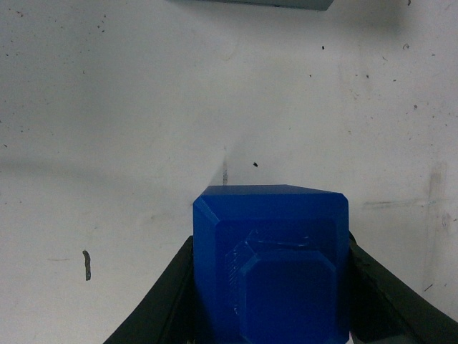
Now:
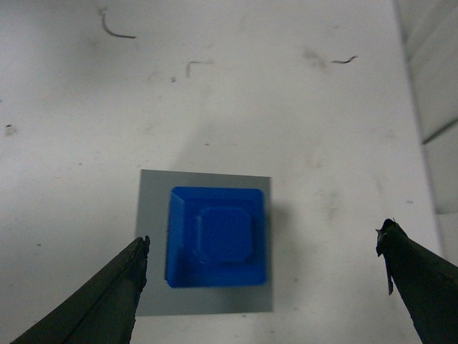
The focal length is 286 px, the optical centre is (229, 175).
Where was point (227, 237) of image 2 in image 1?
moved
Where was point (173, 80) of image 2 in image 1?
out of view
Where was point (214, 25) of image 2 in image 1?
out of view
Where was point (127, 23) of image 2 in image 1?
out of view
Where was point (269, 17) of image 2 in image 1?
out of view
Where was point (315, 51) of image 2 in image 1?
out of view
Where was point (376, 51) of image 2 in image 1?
out of view
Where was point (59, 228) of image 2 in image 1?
out of view
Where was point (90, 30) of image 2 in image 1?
out of view
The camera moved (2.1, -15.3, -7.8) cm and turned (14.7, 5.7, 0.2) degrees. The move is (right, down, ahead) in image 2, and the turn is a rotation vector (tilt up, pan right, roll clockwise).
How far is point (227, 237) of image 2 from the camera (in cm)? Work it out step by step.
In image 1: it moved, so can't triangulate
Estimated depth ≈ 11.6 cm
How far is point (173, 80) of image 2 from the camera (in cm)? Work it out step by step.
In image 1: out of view, so can't triangulate
Estimated depth ≈ 29.7 cm
